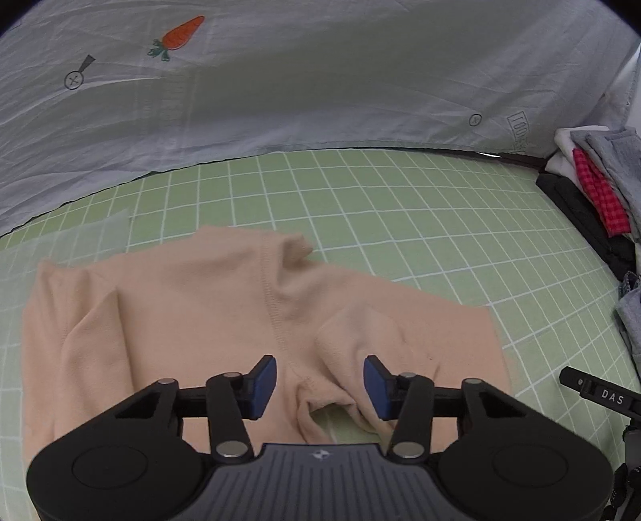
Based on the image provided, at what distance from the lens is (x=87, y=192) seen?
301mm

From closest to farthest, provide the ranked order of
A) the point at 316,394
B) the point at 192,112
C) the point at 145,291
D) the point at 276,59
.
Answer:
1. the point at 316,394
2. the point at 145,291
3. the point at 276,59
4. the point at 192,112

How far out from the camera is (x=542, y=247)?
347 mm

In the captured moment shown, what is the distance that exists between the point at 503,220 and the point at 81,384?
0.504m

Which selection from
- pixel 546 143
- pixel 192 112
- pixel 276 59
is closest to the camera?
pixel 276 59

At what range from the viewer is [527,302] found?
28.1 centimetres

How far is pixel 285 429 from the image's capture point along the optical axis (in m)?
0.173

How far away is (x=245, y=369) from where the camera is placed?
0.205 m

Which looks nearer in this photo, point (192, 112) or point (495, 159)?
point (192, 112)

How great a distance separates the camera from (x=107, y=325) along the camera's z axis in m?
0.179

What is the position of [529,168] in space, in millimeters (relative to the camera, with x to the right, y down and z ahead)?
(481, -284, 516)

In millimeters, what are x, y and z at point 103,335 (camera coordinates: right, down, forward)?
(-153, 30, 171)

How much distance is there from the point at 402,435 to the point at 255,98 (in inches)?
15.65

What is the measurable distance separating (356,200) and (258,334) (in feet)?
0.659

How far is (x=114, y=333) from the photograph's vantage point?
18.1 centimetres

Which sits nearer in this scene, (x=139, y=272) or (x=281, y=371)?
(x=281, y=371)

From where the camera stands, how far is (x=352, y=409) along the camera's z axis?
0.606 feet

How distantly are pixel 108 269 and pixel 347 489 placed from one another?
11.45 inches

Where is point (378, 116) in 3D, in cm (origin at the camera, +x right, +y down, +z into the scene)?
(8.9, -26.4, 38.6)

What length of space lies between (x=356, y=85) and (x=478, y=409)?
41.3 cm

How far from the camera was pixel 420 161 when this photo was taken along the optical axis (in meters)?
0.419

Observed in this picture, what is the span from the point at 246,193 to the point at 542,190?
567mm
